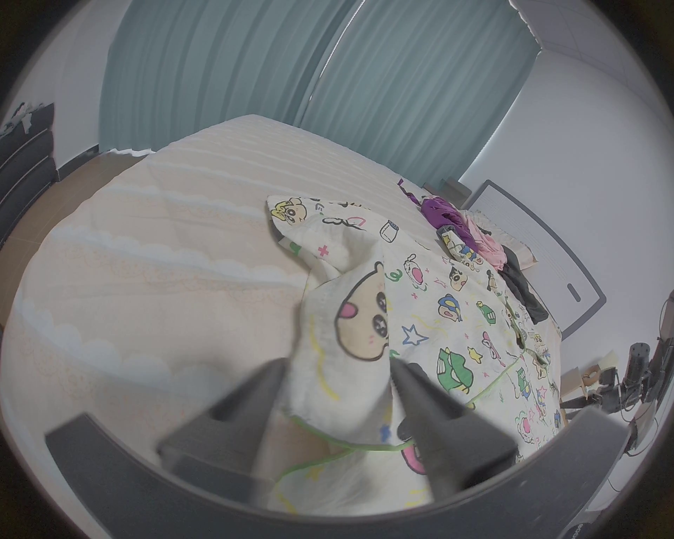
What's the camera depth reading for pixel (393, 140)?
About 1.261 m
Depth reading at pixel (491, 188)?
About 1.346 m
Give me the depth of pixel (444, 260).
About 0.258 m
